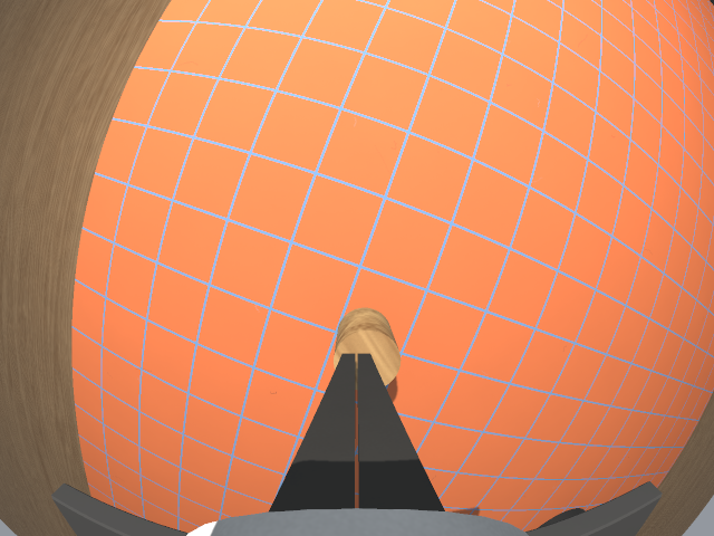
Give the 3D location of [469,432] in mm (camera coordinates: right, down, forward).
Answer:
(83, 122, 205)

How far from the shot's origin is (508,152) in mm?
180

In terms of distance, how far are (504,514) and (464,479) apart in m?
0.085

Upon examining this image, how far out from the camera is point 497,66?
0.172 m

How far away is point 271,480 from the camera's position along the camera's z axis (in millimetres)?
209

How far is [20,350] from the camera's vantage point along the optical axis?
0.835m

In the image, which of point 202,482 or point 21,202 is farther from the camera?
point 21,202

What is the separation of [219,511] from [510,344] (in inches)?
11.40

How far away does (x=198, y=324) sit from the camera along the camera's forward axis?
0.630 ft

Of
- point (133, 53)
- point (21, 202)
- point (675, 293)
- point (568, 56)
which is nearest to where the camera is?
point (568, 56)

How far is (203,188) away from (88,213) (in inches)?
4.25

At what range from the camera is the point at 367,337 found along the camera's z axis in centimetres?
14.9

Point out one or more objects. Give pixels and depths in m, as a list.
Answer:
- cylinder [368,340]: 0.149 m

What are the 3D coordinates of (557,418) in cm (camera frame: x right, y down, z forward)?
(16.4, 12.3, 20.7)

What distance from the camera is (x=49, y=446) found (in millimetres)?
904

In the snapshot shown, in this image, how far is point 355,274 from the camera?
18.9cm

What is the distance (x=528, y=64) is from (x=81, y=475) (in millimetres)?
2031

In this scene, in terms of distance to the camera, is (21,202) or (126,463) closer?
(126,463)
